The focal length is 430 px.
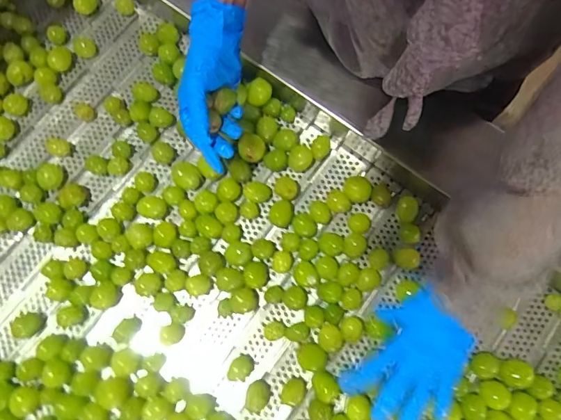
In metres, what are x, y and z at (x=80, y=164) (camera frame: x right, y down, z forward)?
(-0.282, -0.064, 0.608)

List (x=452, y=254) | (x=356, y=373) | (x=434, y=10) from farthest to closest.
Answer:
(x=356, y=373)
(x=452, y=254)
(x=434, y=10)

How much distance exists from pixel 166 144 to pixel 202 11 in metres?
0.195

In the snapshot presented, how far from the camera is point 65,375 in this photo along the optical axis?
1.715 feet

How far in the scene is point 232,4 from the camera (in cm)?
47.3

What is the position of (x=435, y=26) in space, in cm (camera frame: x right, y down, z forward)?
(8.8, -10.5, 24.6)

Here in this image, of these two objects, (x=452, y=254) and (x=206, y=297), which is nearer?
(x=452, y=254)

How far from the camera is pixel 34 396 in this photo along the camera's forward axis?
515 mm

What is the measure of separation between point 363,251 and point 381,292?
5.9 cm

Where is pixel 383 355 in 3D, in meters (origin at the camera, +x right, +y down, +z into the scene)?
(0.120, 0.171, 0.506)

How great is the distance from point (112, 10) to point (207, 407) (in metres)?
0.594

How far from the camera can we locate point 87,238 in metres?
0.558

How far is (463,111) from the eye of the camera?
1.889 feet

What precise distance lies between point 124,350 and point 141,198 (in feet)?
0.642

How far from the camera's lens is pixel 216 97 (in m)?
0.513

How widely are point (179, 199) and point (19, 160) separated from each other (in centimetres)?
24.7

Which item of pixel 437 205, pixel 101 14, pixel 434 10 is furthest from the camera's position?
pixel 101 14

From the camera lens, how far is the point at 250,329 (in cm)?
54.6

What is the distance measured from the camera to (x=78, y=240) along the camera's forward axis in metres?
0.568

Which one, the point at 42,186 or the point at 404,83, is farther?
the point at 42,186

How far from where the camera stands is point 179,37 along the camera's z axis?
2.117 feet

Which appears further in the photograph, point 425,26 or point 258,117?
point 258,117
